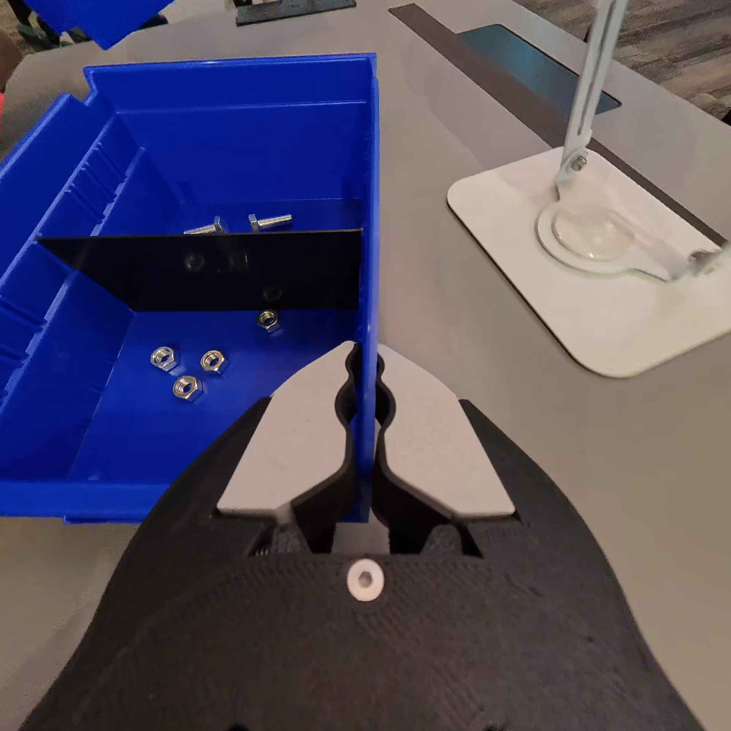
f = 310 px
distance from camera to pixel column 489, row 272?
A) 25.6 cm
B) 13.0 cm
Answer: A) 25.6 cm
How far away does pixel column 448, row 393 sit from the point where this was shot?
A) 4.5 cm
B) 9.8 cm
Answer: B) 9.8 cm
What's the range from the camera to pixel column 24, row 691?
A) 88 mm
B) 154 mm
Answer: B) 154 mm
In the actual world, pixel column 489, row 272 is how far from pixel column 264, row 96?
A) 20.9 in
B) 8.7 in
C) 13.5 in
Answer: B) 8.7 in
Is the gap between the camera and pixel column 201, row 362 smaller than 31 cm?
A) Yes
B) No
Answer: A) Yes
